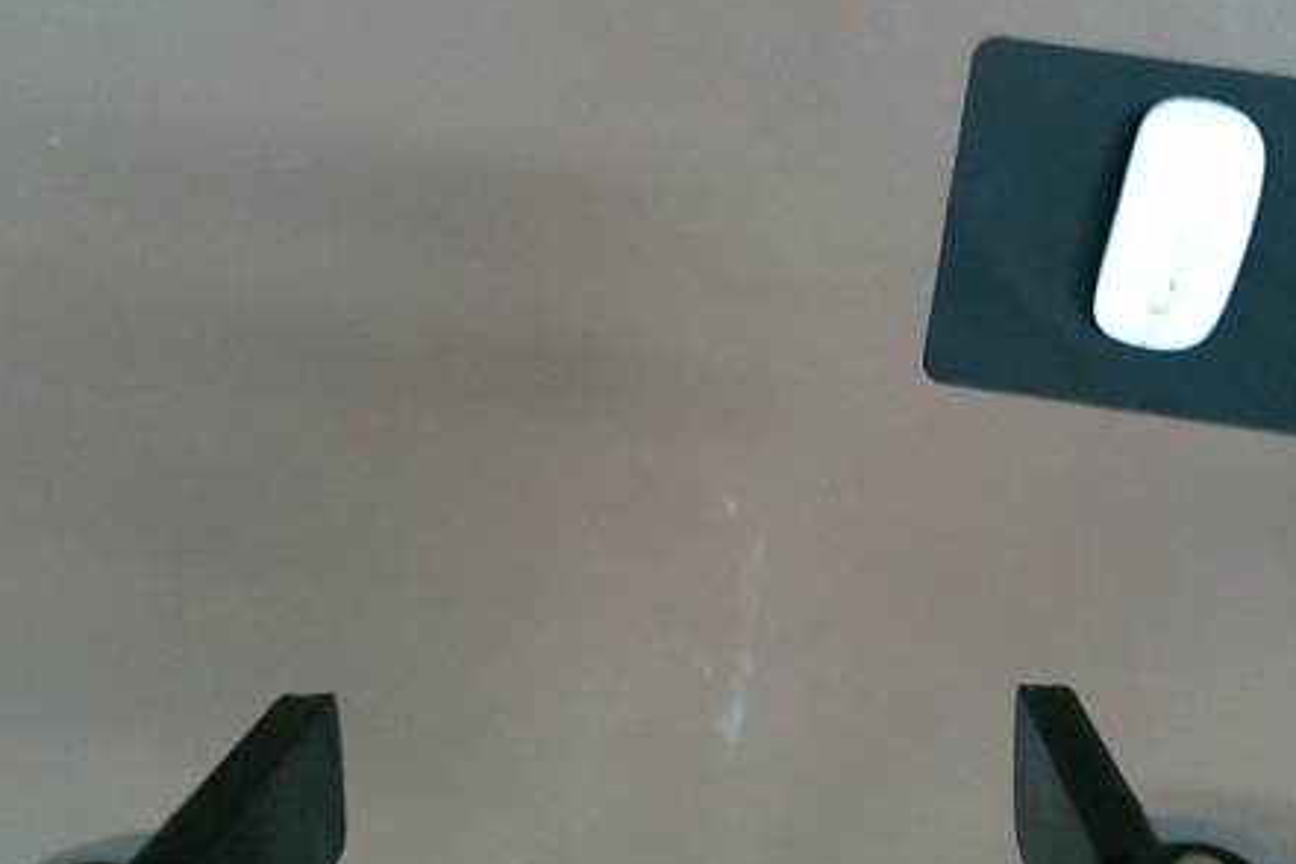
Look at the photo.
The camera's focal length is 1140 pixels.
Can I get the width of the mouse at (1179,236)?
approximately 5.7 centimeters
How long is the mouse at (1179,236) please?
approximately 11.2 centimeters
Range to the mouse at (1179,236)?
approximately 49.6 centimeters
